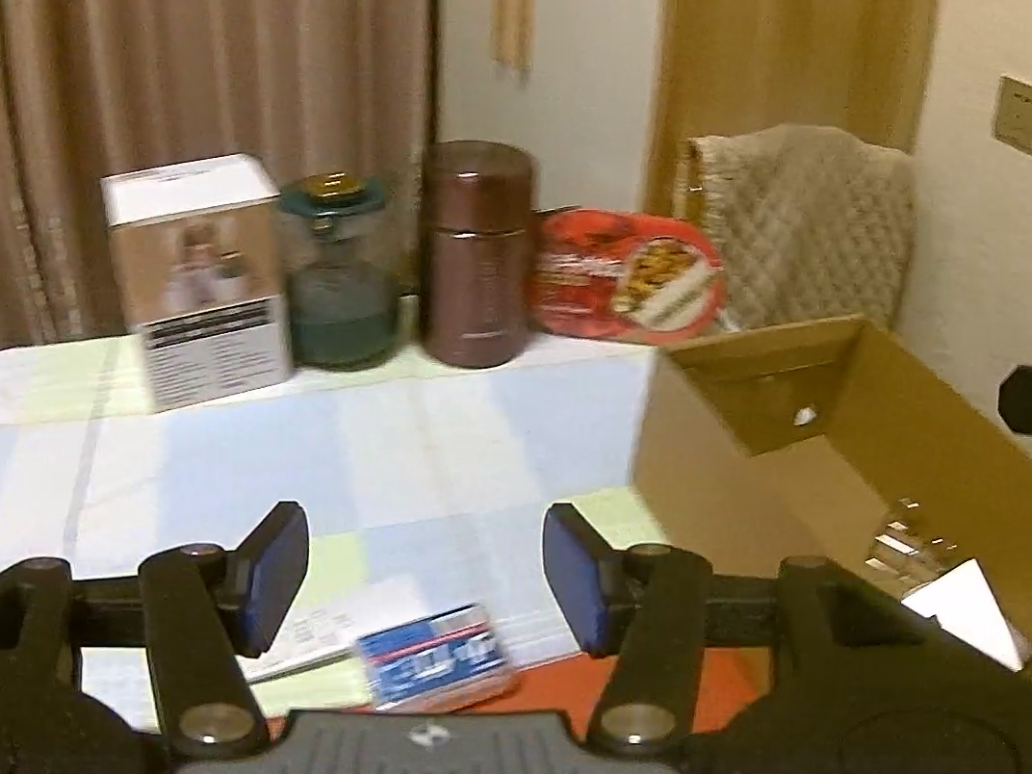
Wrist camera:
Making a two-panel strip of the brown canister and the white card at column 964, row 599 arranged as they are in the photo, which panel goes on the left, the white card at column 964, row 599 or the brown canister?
the brown canister

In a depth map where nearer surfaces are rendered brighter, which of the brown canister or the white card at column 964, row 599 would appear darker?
the brown canister

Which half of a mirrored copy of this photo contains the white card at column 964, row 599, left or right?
left

